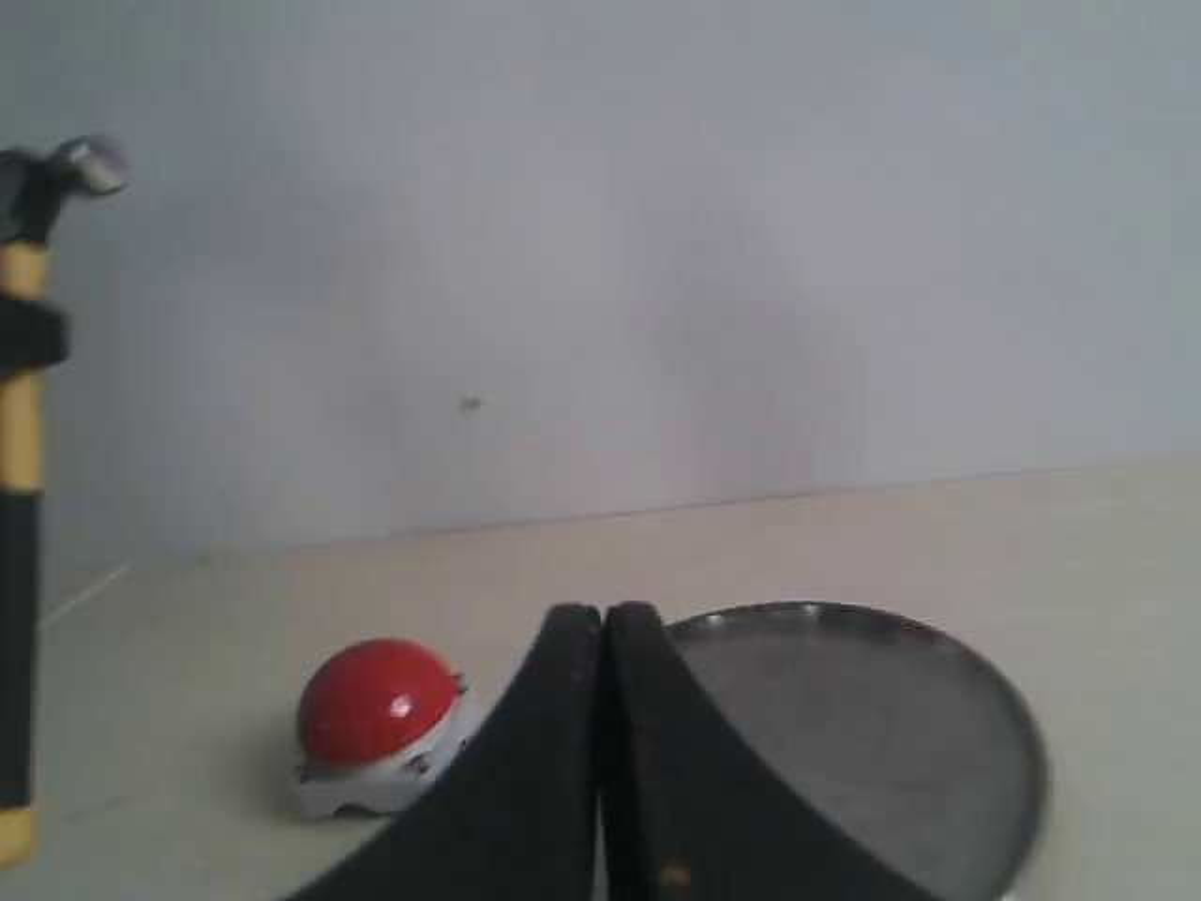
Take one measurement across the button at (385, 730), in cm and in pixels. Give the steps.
True size: about 9.1 cm
Edge pixels: (385, 639), (385, 813)
Apparent size = 813 - 639 = 174 px
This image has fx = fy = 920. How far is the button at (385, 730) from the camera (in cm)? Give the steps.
Depth = focal length * true size / apparent size = 920 * 9.1 / 174 = 48.1 cm
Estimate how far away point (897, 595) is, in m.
0.58
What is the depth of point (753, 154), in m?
0.66
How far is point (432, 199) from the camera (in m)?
0.73
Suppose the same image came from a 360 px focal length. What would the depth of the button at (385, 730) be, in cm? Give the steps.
Depth = focal length * true size / apparent size = 360 * 9.1 / 174 = 18.8 cm
